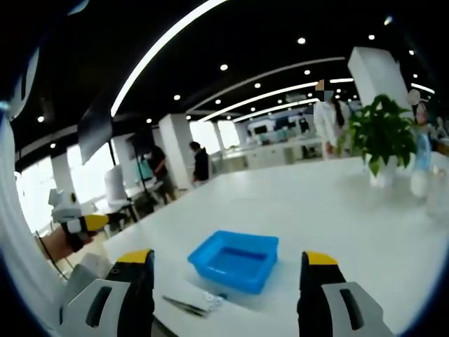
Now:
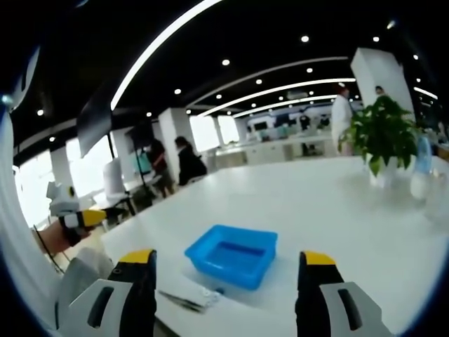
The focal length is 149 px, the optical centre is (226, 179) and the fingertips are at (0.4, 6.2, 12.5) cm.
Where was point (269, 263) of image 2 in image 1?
[271, 267]
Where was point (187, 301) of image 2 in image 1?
[190, 306]
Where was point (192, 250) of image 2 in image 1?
[195, 256]
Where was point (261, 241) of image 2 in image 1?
[263, 245]
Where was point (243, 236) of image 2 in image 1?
[245, 241]
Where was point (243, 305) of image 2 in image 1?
[246, 309]
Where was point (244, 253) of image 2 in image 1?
[246, 258]
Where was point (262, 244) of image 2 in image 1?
[263, 249]
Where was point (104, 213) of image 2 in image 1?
[107, 217]
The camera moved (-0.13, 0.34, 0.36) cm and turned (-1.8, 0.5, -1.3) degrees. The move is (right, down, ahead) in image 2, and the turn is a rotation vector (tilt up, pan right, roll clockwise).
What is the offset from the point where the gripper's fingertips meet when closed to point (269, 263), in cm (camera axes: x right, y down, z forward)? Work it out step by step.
In image 1: (271, 267)
Lens distortion: too large to triangulate
Depth ≈ 24.7 cm
Right of the camera ≈ 8.3 cm
Down from the camera ≈ 16.2 cm
From the fingertips = (right, down, depth) - fingertips = (8.3, 16.2, 24.7) - (0.4, 6.2, 12.5) = (7.9, 10.0, 12.2) cm
Between the fingers? no
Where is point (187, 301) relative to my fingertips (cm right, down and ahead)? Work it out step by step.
In image 1: (190, 306)
Lens distortion: too large to triangulate
Depth ≈ 20.5 cm
Right of the camera ≈ -7.4 cm
Down from the camera ≈ 23.1 cm
From the fingertips = (right, down, depth) - fingertips = (-7.4, 23.1, 20.5) - (0.4, 6.2, 12.5) = (-7.8, 16.9, 8.0) cm
Between the fingers? no
